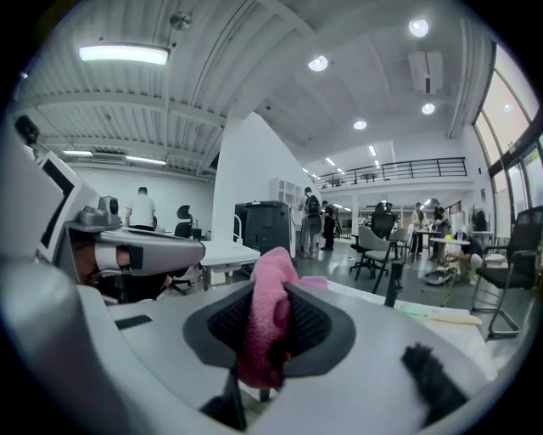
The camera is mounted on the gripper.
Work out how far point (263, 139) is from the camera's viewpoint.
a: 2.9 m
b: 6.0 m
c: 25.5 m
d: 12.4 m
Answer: a
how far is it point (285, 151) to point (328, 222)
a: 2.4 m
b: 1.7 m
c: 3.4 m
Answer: a
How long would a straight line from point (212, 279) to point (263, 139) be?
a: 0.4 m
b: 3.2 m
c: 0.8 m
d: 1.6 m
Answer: b
